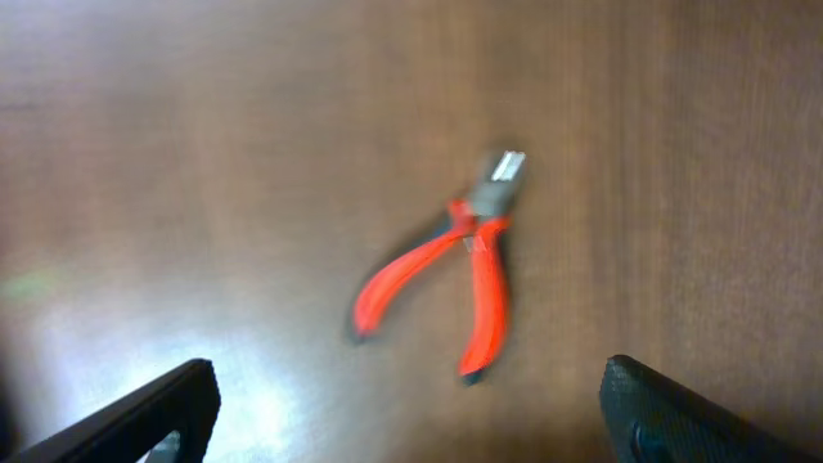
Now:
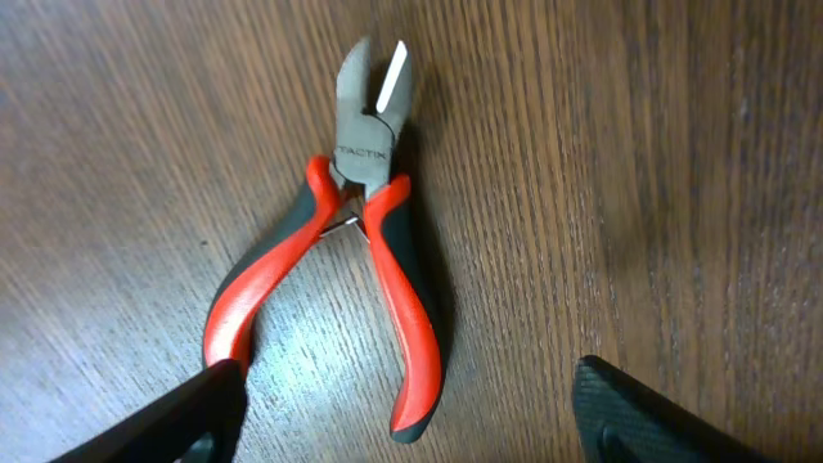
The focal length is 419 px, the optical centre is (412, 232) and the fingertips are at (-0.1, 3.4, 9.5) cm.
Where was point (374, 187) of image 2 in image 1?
[489, 217]
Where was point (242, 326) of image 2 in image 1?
[384, 294]
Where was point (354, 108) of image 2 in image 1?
[483, 178]
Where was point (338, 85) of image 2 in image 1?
[477, 166]
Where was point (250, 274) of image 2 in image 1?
[401, 261]
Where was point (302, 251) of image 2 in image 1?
[435, 251]
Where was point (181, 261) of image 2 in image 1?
[349, 254]
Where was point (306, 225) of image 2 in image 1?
[442, 235]
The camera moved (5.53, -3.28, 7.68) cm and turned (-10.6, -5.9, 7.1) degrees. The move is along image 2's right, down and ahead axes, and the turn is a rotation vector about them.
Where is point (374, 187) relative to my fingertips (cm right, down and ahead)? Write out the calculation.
Match in image 1: (489, 217)
Lens distortion: small
Corrected for the turn = (489, 217) rotated by (10.6, 5.9, -7.1) degrees = (530, 124)
Disparity in x = 530 - 374 = 156 px
Pixels from centre = 530 - 412 = 118 px
Depth = (focal length · move right - pixels from centre · move ahead) / disparity = (419 · 5.53 - 118 · 7.68) / 156 = (2317.07 - 906.24) / 156 = 1410.83 / 156 = 9.0 cm
Right of the camera = (x - centre x) · depth / focal length = (374 - 412) · 9.0 / 419 = -0.8 cm
Down from the camera = (y - centre y) · depth / focal length = (187 - 232) · 9.0 / 419 = -1.0 cm
From the fingertips = (right, down, depth) - fingertips = (-0.8, -1.0, 9.0) - (-0.1, 3.4, 9.5) = (-0.7, -4.4, -0.5) cm
Between the fingers? no
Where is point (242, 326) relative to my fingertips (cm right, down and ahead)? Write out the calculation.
Match in image 1: (384, 294)
Lens distortion: small
Corrected for the turn = (384, 294) rotated by (10.6, 5.9, -7.1) degrees = (430, 216)
Disparity in x = 430 - 242 = 188 px
Pixels from centre = 430 - 412 = 18 px
Depth = (focal length · move right - pixels from centre · move ahead) / disparity = (419 · 5.53 - 18 · 7.68) / 188 = (2317.07 - 138.24) / 188 = 2178.83 / 188 = 11.6 cm
Right of the camera = (x - centre x) · depth / focal length = (242 - 412) · 11.6 / 419 = -4.7 cm
Down from the camera = (y - centre y) · depth / focal length = (326 - 232) · 11.6 / 419 = 2.6 cm
From the fingertips = (right, down, depth) - fingertips = (-4.7, 2.6, 11.6) - (-0.1, 3.4, 9.5) = (-4.6, -0.8, 2.1) cm
Between the fingers? no
